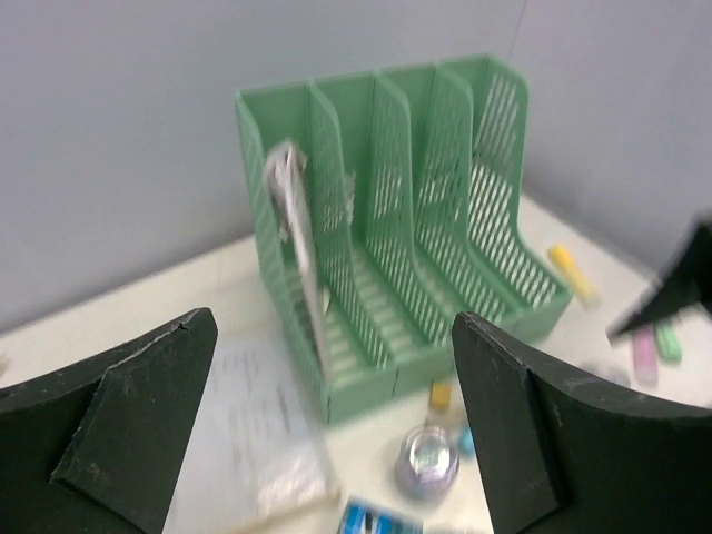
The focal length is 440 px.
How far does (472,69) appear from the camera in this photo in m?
0.553

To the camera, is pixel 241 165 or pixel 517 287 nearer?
pixel 517 287

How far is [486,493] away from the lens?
115 millimetres

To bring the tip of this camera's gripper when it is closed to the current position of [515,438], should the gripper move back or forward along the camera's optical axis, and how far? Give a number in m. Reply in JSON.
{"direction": "back", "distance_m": 0.055}

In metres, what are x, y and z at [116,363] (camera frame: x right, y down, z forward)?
(-0.050, 0.020, 0.094)

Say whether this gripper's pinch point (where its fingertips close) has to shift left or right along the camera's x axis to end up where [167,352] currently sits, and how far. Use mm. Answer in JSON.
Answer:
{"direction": "left", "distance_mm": 42}

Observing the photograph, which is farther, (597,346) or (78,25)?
(597,346)

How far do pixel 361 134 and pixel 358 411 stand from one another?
0.338 m

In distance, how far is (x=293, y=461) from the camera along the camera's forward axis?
1.496ft

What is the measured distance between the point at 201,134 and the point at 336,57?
21.4 centimetres

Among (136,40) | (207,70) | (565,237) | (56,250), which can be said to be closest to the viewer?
(136,40)

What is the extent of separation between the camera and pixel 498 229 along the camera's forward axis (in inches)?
23.48

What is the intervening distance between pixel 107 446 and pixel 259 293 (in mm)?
521

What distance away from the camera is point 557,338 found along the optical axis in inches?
22.30

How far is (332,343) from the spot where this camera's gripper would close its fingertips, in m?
0.407

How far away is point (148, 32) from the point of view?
1.491 ft

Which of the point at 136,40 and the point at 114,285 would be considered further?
the point at 114,285

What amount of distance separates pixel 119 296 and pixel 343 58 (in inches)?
17.77

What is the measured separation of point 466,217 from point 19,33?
1.642ft

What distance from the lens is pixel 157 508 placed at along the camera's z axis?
108mm

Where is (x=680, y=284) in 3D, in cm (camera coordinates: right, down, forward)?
(25.8, 1.0, 33.6)

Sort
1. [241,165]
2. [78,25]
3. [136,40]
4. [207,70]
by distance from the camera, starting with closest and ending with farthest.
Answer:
[78,25], [136,40], [207,70], [241,165]

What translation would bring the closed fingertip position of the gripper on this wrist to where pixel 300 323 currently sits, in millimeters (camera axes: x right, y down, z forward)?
(-48, 42, 348)

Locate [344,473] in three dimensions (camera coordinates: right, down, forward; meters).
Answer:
(-0.004, 0.209, 0.450)

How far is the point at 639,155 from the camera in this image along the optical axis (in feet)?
2.221

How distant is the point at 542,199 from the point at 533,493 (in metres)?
0.842

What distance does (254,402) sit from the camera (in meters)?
0.498
